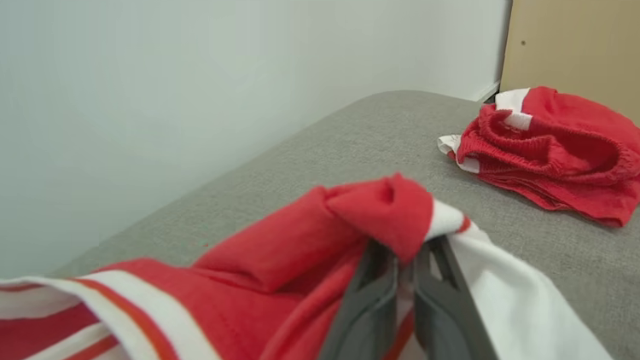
Question: the spot at [589, 301] vs the spot at [206, 150], which is further away
Tell me briefly.
Answer: The spot at [206, 150] sits farther back.

Question: how much deeper in the frame is the spot at [326, 46] than the spot at [265, 67]
Roughly is fine. Tell me briefly.
Answer: 4 inches.

Question: Which is farther away in this picture, the spot at [177, 14] or the spot at [51, 0]? Tell me briefly.
Answer: The farther one is the spot at [177, 14].

Question: what is distance of the spot at [205, 229] to the camera
Roughly is fine. Tell me briefly.
Answer: Roughly 13 inches.

Question: How far is the spot at [206, 150] from the spot at [589, 301]? Roughly is fine. Tell me briefly.
Answer: approx 18 inches

